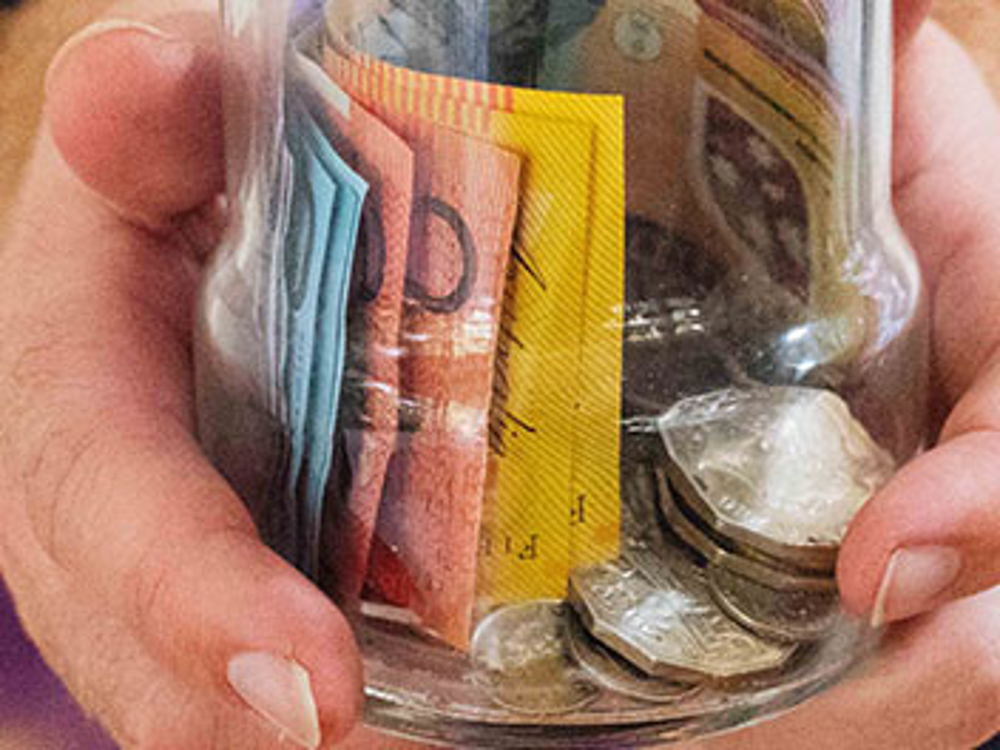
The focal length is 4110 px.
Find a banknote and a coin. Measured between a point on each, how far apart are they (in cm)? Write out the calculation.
Banknote: pixel (544, 316), depth ~ 52.3 cm
Coin: pixel (774, 470), depth ~ 53.5 cm
Gap in the image plane ~ 3.6 cm
Depth gap = 53.5 - 52.3 = 1.2 cm
Total distance = sqrt(gap in the image plane**2 + depth gap**2) = sqrt(3.6**2 + 1.2**2) = 3.8 cm
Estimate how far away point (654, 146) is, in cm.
54.2
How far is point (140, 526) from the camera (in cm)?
53.9
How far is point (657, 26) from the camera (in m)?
0.539
